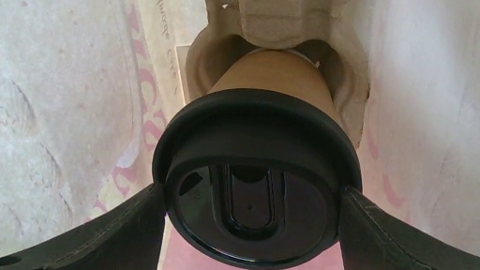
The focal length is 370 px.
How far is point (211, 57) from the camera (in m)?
0.233
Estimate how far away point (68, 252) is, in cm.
8.0
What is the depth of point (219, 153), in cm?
12.3
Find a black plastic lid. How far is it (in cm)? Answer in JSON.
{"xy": [254, 165], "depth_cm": 12.2}
